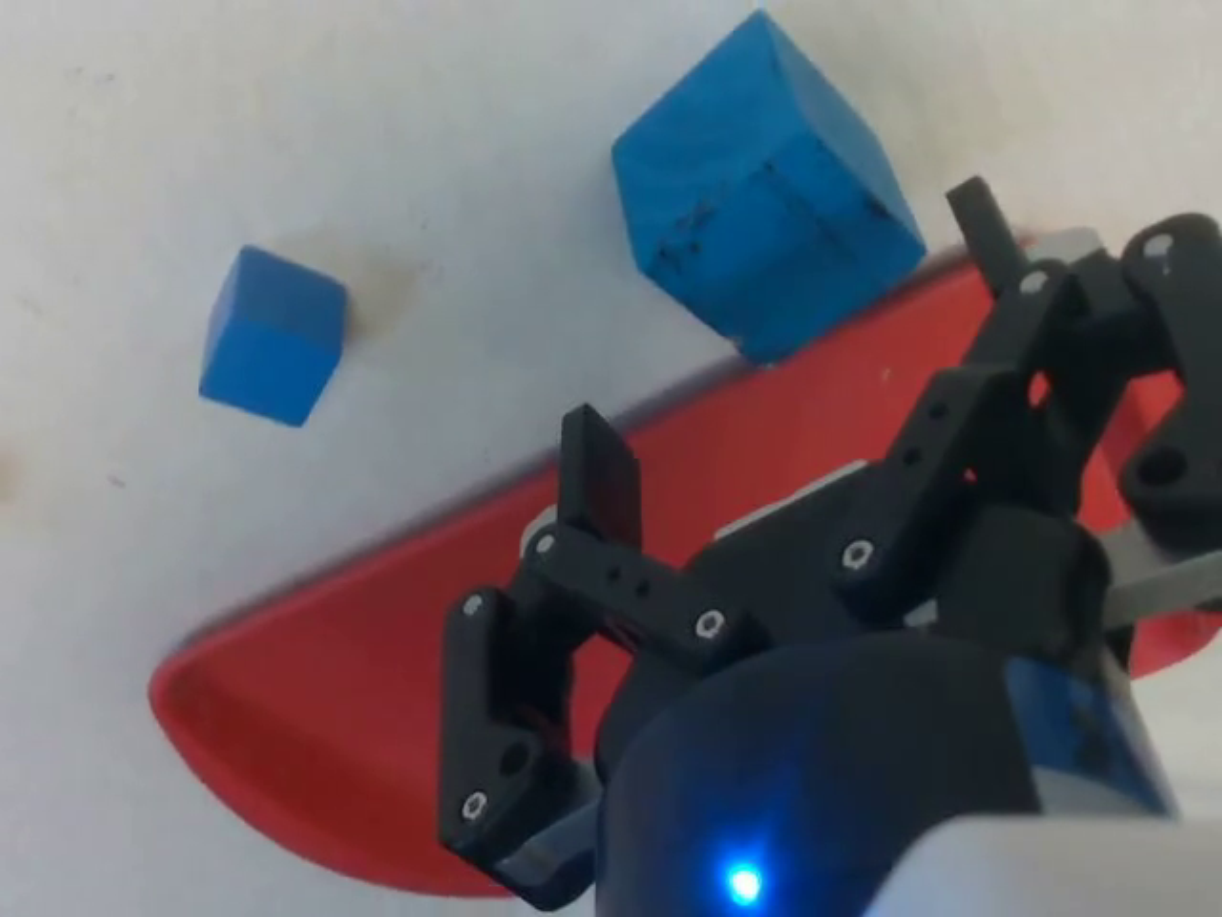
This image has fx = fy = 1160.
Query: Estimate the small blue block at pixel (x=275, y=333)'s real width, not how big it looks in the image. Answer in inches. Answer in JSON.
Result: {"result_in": 1.4}
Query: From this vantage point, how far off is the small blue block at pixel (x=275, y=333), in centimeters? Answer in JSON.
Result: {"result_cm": 28.7}
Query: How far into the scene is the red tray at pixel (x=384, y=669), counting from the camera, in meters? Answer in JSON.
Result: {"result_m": 0.442}
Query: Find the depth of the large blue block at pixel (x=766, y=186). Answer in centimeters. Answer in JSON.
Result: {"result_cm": 23.8}
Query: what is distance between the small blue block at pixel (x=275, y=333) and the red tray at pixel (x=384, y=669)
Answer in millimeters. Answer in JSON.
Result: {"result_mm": 189}
